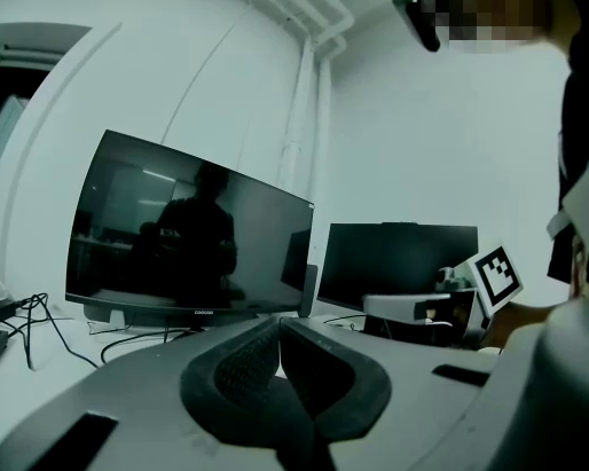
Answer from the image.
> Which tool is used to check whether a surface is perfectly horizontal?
A spirit level
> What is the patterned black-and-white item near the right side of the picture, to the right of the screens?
A square fiducial marker
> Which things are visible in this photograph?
Two monitors, black cables, white pipes, a black-and-white square marker, a gripper and part of a person are visible.
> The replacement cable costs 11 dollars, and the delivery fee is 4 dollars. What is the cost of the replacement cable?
11 dollars
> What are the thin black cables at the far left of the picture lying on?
A white surface
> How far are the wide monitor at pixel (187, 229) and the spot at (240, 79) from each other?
32.5 inches.
